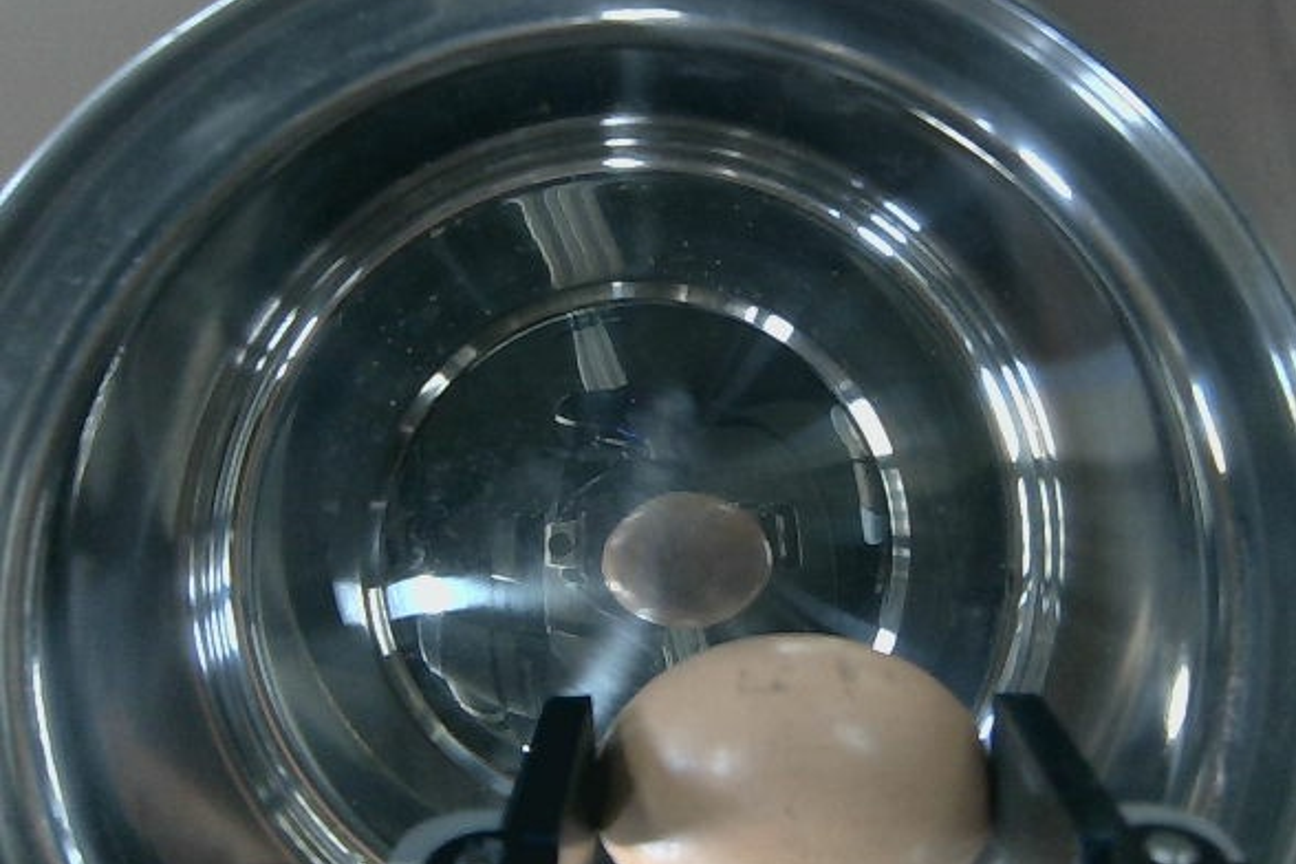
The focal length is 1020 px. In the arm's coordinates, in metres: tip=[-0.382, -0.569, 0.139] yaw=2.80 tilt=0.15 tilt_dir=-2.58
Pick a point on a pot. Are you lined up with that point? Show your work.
Pot: pixel (380, 336)
Spot straight below the gripper: (790, 748)
Error right in the picture: about -0.082 m
Error up in the picture: about 0.070 m
Picture right, in the arm's axes = (cos(yaw), sin(yaw)) = (cos(2.80), sin(2.80)) = (-0.942, 0.335)
Picture up, in the arm's axes = (-sin(yaw), cos(yaw)) = (-0.335, -0.942)
Move = error right * picture right + error up * picture up = -0.082 * (-0.942, 0.335) + 0.070 * (-0.335, -0.942) = (0.054, -0.093) m
Goal = tip + move = (-0.382, -0.569) + (0.054, -0.093) = (-0.328, -0.662) m
Distance to move = sqrt(0.054^2 + (-0.093)^2) = 0.108 m
Lined up (within 0.02 m)? 0.108 >= 0.02, so no
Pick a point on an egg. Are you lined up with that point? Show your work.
Egg: pixel (796, 770)
Spot straight below the gripper: (790, 748)
Error right in the picture: about -0.003 m
Error up in the picture: about 0.006 m (measured parallel to the ground, though from here the point appears below the landing spot)
Picture right, in the arm's axes = (cos(yaw), sin(yaw)) = (cos(2.80), sin(2.80)) = (-0.942, 0.335)
Picture up, in the arm's axes = (-sin(yaw), cos(yaw)) = (-0.335, -0.942)
Move = error right * picture right + error up * picture up = -0.003 * (-0.942, 0.335) + 0.006 * (-0.335, -0.942) = (0.001, -0.007) m
Goal = tip + move = (-0.382, -0.569) + (0.001, -0.007) = (-0.381, -0.576) m
Distance to move = sqrt(0.001^2 + (-0.007)^2) = 0.007 m
Lined up (within 0.02 m)? 0.007 < 0.02, so yes
